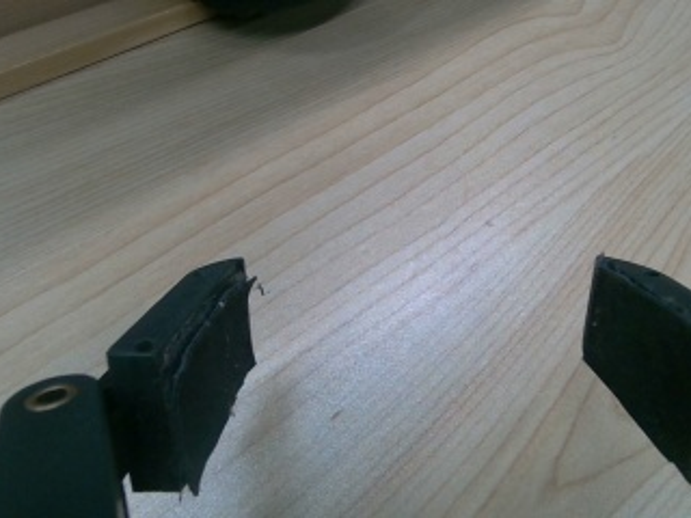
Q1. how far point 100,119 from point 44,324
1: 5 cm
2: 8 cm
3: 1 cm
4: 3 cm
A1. 2: 8 cm

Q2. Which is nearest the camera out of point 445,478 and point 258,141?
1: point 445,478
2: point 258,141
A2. 1: point 445,478

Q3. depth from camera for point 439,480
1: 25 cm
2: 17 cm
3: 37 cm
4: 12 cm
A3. 4: 12 cm

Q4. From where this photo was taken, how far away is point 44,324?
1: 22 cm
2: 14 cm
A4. 2: 14 cm

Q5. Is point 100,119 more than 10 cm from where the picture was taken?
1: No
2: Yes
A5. 2: Yes

